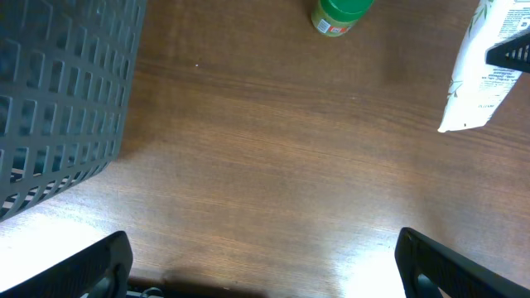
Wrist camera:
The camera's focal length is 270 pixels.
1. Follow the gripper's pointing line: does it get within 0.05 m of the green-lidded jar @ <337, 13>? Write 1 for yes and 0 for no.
0
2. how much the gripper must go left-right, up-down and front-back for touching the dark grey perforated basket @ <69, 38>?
Relative to the gripper's fingertips, the dark grey perforated basket @ <69, 38> is positioned 0.168 m to the left, 0.058 m up and 0.174 m forward.
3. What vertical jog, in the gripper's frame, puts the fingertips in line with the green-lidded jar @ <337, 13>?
The TCP, moving up or down in the gripper's own frame to center on the green-lidded jar @ <337, 13>, needs to go 0.078 m up.
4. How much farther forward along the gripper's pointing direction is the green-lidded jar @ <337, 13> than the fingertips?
For the fingertips to be even with the green-lidded jar @ <337, 13>, the arm must advance 0.316 m.
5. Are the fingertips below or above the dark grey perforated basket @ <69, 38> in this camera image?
The fingertips appear below the dark grey perforated basket @ <69, 38> in the camera image.
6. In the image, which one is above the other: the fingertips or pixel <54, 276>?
In the image, the fingertips are above pixel <54, 276>.
